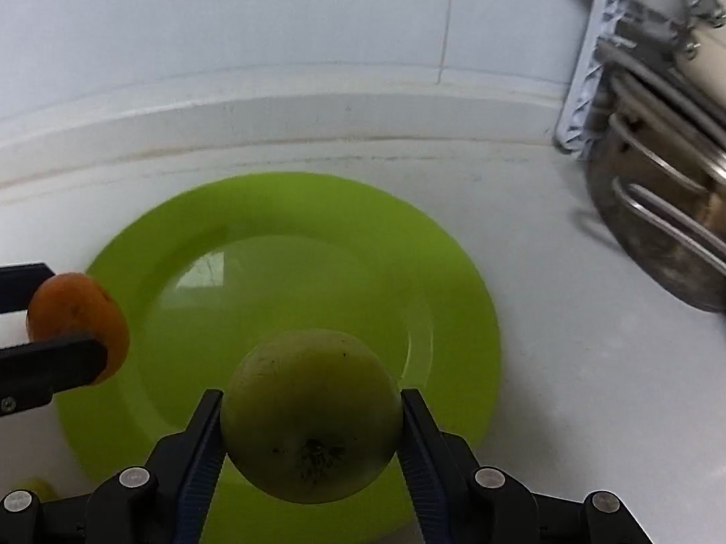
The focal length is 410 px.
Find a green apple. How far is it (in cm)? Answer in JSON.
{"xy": [310, 411], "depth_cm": 9.2}
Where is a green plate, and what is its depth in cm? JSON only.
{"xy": [236, 263], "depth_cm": 23.3}
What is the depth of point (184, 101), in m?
0.293
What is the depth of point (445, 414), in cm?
16.3
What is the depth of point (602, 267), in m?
0.237
